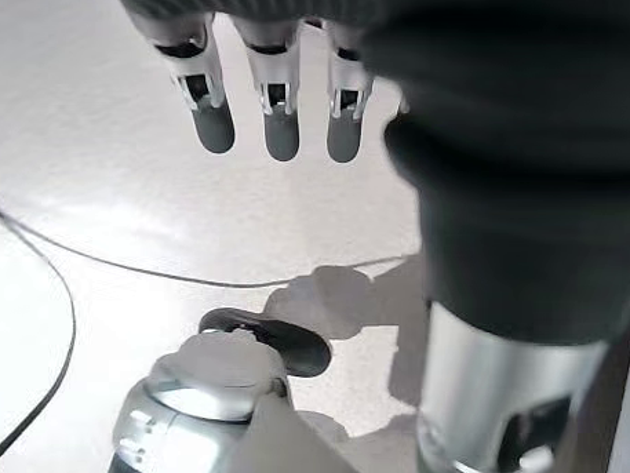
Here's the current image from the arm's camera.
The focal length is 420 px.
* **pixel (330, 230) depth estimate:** 0.661 m
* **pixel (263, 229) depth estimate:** 0.647 m
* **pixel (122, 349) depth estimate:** 0.586 m
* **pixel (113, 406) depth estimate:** 0.574 m
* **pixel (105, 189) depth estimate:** 0.613 m
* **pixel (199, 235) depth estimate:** 0.629 m
